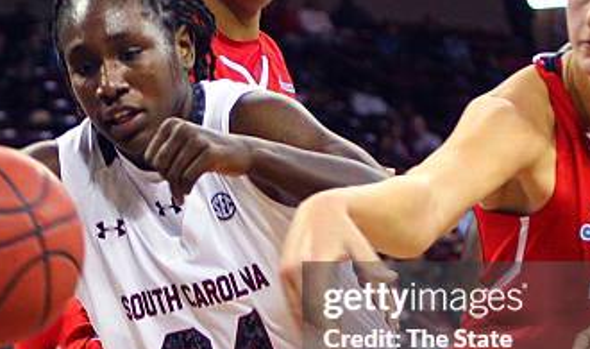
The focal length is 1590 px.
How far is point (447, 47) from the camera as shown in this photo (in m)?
20.4

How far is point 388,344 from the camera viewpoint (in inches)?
147

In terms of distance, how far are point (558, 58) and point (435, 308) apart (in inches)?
136

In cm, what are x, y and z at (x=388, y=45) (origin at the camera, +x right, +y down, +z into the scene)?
(116, -160, 1985)

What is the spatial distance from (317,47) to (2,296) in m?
16.0

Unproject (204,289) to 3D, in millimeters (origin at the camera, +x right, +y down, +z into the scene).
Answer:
(-195, 248, 3432)

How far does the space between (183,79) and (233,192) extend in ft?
0.89

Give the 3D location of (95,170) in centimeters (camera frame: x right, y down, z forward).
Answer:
(-45, -1, 360)

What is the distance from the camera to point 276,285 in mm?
3454

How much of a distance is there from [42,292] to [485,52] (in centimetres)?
1815

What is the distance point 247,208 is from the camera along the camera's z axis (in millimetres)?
3448

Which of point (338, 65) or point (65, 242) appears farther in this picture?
point (338, 65)

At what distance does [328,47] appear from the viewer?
19026 mm

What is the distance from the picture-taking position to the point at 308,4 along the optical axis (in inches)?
780

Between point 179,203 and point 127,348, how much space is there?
1.14 feet

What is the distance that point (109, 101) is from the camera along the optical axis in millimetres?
3331

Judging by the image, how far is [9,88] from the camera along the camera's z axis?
15727 mm

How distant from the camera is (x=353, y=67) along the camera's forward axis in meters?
19.0

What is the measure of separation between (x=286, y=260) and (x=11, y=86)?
1358 cm

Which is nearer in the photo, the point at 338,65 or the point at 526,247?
the point at 526,247

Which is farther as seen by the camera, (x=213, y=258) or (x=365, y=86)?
(x=365, y=86)
